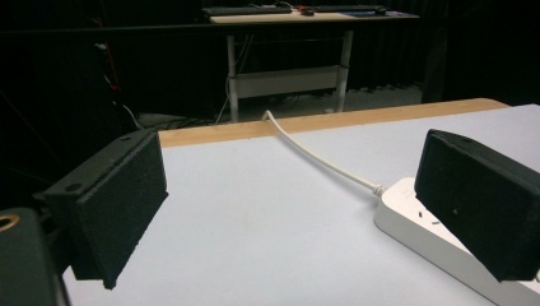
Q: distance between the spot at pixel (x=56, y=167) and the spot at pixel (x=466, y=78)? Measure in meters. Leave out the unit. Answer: 1.90
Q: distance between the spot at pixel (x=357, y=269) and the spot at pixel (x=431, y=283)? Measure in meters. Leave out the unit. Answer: 0.06
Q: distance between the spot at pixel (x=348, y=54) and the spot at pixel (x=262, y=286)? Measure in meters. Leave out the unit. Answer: 1.80
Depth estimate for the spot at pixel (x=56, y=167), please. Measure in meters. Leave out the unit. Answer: 1.23
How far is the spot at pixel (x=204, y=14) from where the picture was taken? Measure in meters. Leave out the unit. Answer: 1.32
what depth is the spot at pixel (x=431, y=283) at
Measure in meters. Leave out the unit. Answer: 0.22
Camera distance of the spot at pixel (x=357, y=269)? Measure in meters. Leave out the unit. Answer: 0.23
